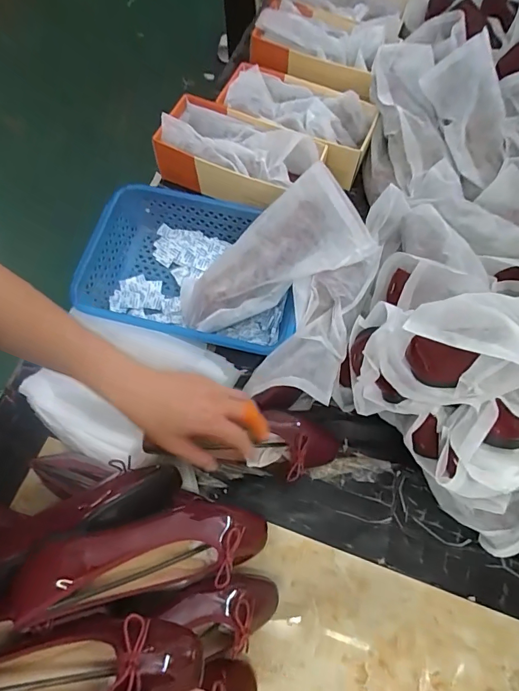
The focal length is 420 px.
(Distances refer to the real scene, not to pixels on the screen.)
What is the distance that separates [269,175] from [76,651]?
63.3cm

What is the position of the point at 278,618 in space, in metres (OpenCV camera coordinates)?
(0.022, 0.325, 0.503)

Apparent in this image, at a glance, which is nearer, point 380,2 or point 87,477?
point 87,477

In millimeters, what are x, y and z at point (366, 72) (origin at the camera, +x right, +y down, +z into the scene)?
(197, -504, 781)

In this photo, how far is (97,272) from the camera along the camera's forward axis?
65.2 centimetres

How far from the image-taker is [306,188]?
57.3 cm

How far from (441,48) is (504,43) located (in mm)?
147

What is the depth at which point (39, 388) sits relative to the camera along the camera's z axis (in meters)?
0.598

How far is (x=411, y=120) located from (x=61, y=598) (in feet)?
2.594

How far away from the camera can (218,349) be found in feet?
2.163

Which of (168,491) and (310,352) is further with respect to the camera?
(310,352)

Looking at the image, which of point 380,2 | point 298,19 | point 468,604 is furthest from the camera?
point 380,2

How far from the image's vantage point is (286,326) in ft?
2.120

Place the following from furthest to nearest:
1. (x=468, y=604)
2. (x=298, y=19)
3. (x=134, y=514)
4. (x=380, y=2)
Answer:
1. (x=380, y=2)
2. (x=298, y=19)
3. (x=468, y=604)
4. (x=134, y=514)

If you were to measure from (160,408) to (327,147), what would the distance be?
0.534 m

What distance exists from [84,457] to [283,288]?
1.160 ft

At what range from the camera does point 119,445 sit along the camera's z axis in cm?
57.1

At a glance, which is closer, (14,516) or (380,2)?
(14,516)

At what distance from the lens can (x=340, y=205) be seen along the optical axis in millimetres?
570

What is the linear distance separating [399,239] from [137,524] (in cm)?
52.8

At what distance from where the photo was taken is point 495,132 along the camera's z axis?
0.678 meters

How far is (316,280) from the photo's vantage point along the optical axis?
594 mm

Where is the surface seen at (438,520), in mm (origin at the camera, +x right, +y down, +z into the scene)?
(236, 231, 559)
